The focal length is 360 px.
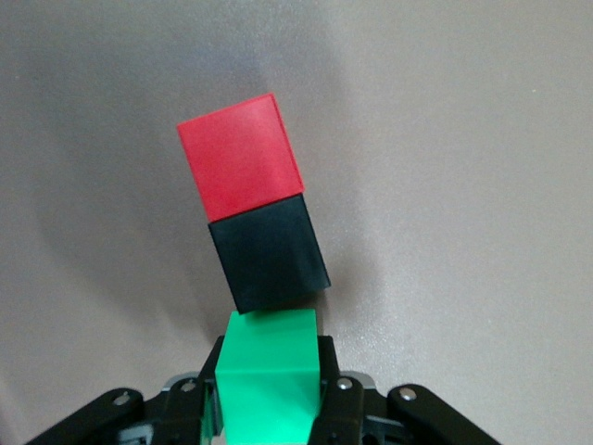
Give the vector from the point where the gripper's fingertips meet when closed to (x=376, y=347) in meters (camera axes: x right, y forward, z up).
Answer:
(0.047, 0.001, 0.003)

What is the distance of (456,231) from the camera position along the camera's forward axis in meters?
0.160

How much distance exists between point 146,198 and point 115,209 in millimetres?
15

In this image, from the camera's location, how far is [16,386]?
0.162 m

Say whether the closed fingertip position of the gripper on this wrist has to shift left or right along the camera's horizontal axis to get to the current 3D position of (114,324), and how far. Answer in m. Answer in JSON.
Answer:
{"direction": "left", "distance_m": 0.072}

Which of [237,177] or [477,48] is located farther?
[477,48]

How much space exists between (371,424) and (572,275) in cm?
12.5

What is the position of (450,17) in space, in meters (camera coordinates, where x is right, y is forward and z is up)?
(0.064, 0.150, 0.087)

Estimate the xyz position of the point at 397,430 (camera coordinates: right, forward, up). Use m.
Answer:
(0.029, 0.102, -0.059)

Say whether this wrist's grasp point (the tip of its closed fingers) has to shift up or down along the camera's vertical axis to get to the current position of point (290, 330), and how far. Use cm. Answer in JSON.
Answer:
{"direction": "up", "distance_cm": 1.9}

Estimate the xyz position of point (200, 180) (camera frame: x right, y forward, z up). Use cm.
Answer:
(-3.2, 11.5, 1.4)

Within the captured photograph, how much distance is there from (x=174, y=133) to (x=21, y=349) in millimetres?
120

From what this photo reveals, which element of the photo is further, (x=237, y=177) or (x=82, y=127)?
(x=82, y=127)

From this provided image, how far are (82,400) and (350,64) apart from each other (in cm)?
19.3

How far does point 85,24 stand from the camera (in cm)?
14.7

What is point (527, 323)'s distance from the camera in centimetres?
16.5

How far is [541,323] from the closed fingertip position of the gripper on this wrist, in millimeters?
125

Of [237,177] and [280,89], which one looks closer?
[237,177]

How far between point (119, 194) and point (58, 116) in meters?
0.041

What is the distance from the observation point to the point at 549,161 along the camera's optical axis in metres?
0.157

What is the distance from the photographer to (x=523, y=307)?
0.539 feet

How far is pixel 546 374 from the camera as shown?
0.551 feet

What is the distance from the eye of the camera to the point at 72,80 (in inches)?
5.88

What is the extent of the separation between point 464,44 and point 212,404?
173 millimetres

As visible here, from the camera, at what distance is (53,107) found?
0.150 metres
